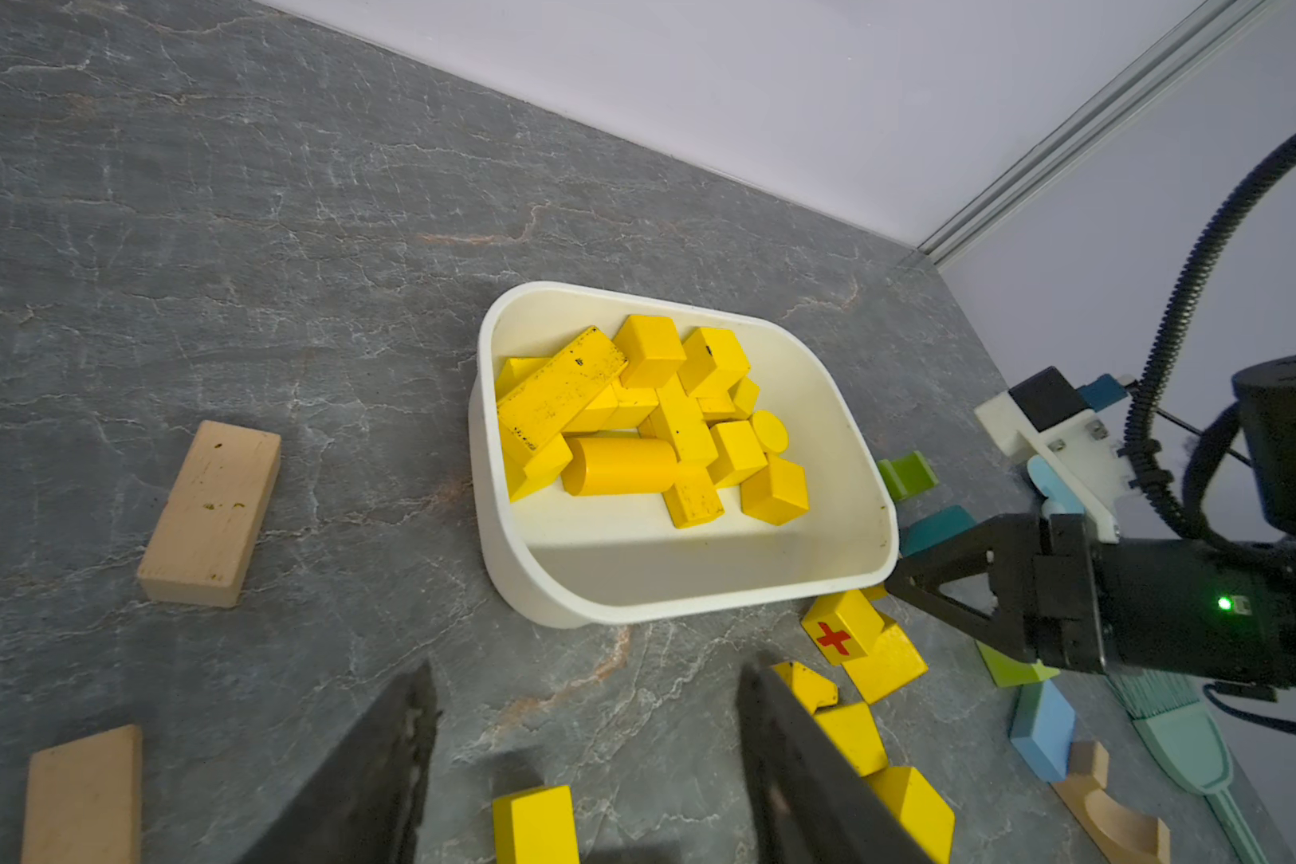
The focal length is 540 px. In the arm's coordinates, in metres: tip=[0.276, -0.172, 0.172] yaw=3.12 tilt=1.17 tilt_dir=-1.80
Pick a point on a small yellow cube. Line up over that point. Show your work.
Small yellow cube: at (536, 832)
Spot straight below the gripper: (394, 774)
Gap right in the picture ≈ 0.050 m
Gap up in the picture ≈ -0.017 m
Picture right, in the arm's axes = (cos(yaw), sin(yaw)) = (cos(3.12), sin(3.12)) = (-1.000, 0.022)
Picture up, in the arm's axes = (-sin(yaw), cos(yaw)) = (-0.022, -1.000)
Move = gap right × picture right + gap up × picture up = 0.050 × (-1.000, 0.022) + (-0.017) × (-0.022, -1.000) = (-0.050, 0.018) m
Goal = tip + move = (0.276, -0.172) + (-0.050, 0.018) = (0.226, -0.154) m
Distance to move = √((-0.050)² + 0.018²) = 0.053 m
Already lined up (within 0.02 m)? 0.053 ≥ 0.02, so no
